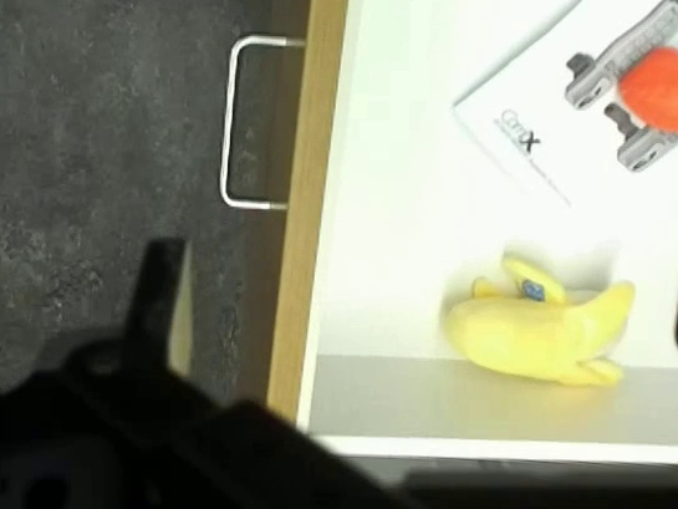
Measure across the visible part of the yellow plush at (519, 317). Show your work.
Physical size ≈ 11.0 cm
Opposite edges: (451, 301), (618, 340)
Size in pixels = √((618 − 451)² + (340 − 301)²) = 171 px
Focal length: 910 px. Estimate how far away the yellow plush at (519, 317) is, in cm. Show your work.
Distance from the camera = focal length × physical size / size in pixels = 910 × 11.0 / 171 = 58.5 cm
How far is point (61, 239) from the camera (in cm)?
136.1
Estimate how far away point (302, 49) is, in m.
0.454
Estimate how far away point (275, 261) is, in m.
0.507
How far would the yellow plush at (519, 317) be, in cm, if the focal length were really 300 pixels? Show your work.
Distance from the camera = focal length × physical size / size in pixels = 300 × 11.0 / 171 = 19.3 cm
